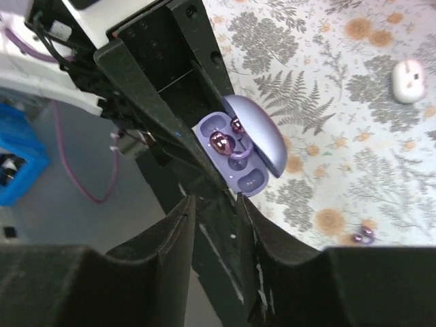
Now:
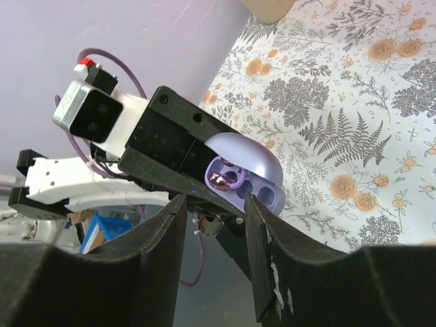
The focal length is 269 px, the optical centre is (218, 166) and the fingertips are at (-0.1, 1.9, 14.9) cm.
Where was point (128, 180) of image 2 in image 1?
[62, 68]
